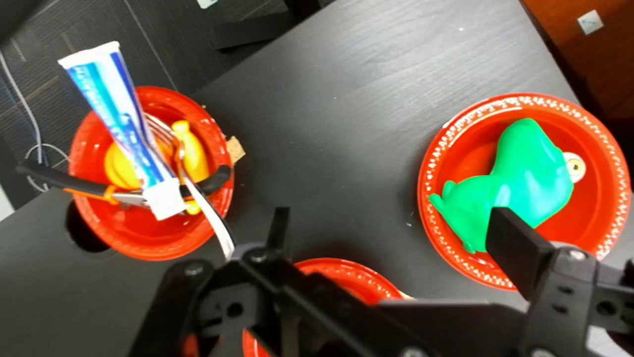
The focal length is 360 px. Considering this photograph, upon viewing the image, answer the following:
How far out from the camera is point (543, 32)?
3.347 feet

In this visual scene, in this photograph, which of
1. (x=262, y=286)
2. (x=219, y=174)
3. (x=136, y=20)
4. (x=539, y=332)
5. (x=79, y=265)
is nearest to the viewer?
(x=539, y=332)

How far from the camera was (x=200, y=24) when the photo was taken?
1.103 meters

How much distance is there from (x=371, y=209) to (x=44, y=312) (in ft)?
1.372

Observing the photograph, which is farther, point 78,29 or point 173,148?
point 78,29

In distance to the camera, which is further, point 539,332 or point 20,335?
point 20,335

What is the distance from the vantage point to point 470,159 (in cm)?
37.3

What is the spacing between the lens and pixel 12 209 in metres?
1.207

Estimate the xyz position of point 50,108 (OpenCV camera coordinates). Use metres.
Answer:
(-0.912, -0.240, 1.230)

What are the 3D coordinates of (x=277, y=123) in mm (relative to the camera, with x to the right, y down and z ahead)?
(-46, -60, 392)

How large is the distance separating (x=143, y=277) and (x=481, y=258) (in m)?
0.372

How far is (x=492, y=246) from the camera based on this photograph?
155 millimetres

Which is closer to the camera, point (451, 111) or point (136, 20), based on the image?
point (451, 111)

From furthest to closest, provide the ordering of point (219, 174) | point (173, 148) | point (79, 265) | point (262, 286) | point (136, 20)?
point (136, 20) > point (79, 265) > point (173, 148) > point (219, 174) > point (262, 286)

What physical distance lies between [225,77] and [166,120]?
0.254 ft

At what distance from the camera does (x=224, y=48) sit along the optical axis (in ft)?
3.576

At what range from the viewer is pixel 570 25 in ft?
3.326

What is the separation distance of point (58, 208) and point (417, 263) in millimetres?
418

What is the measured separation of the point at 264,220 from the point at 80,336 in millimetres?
275

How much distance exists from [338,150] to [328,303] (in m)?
0.307

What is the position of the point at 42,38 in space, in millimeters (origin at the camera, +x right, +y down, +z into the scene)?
(-928, -470, 1216)

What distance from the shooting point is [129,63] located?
115.4 centimetres

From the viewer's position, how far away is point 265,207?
0.403 meters
